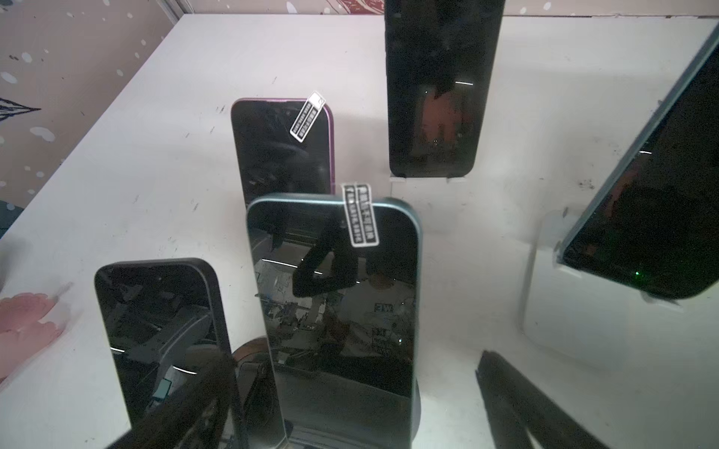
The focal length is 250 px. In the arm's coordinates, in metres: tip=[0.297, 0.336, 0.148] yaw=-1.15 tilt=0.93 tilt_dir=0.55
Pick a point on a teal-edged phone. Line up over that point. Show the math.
Teal-edged phone: pixel (335, 295)
Where the gripper would land: (367, 364)
Offset right in the picture ≈ -0.010 m
Offset up in the picture ≈ 0.024 m
Picture right, in the arm's axes = (cos(yaw), sin(yaw)) = (cos(-1.15), sin(-1.15)) = (0.408, -0.913)
Picture up, in the arm's axes = (-sin(yaw), cos(yaw)) = (0.913, 0.408)
Move = offset right * picture right + offset up * picture up = -0.010 * (0.408, -0.913) + 0.024 * (0.913, 0.408) = (0.018, 0.019) m
Goal = tip + move = (0.297, 0.336) + (0.018, 0.019) = (0.315, 0.355) m
Length of the move = sqrt(0.018^2 + 0.019^2) = 0.026 m
Lined up already (within 0.02 m)? 0.026 >= 0.02, so no
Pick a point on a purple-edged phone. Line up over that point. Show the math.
Purple-edged phone: pixel (284, 147)
Where the gripper would land: (367, 364)
Offset right in the picture ≈ -0.054 m
Offset up in the picture ≈ 0.119 m
Picture right, in the arm's axes = (cos(yaw), sin(yaw)) = (cos(-1.15), sin(-1.15)) = (0.408, -0.913)
Picture up, in the arm's axes = (-sin(yaw), cos(yaw)) = (0.913, 0.408)
Move = offset right * picture right + offset up * picture up = -0.054 * (0.408, -0.913) + 0.119 * (0.913, 0.408) = (0.087, 0.098) m
Goal = tip + move = (0.297, 0.336) + (0.087, 0.098) = (0.384, 0.434) m
Length of the move = sqrt(0.087^2 + 0.098^2) = 0.131 m
Lined up already (within 0.02 m)? 0.131 >= 0.02, so no
